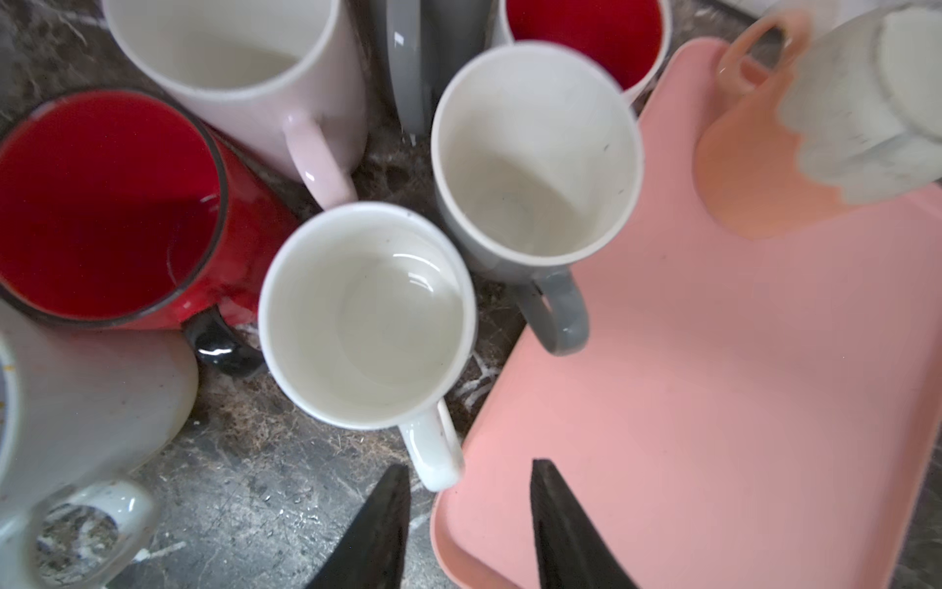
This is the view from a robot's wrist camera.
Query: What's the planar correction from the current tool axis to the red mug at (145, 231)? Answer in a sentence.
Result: It's 6.9 inches left and 1.4 inches up in the gripper's frame.
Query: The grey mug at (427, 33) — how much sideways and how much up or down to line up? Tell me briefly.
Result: Shift 0.7 inches left and 4.6 inches up.
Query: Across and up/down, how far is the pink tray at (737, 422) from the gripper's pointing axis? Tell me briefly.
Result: Shift 7.1 inches right and 3.3 inches down.
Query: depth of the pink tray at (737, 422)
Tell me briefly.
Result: 8.6 inches, roughly.
